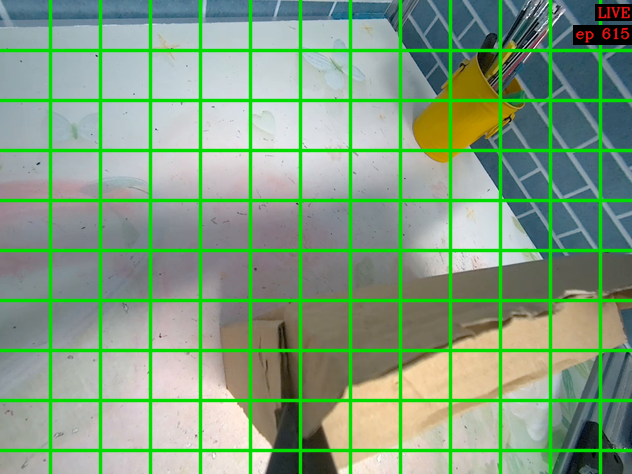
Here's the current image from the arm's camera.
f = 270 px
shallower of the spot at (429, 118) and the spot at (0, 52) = spot at (0, 52)
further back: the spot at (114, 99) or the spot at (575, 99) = spot at (575, 99)
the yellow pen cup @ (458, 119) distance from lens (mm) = 429
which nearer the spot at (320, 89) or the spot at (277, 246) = spot at (277, 246)
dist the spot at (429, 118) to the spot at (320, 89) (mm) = 186
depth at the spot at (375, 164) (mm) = 415
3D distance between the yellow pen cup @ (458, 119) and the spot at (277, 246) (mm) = 338
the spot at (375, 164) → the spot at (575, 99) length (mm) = 358
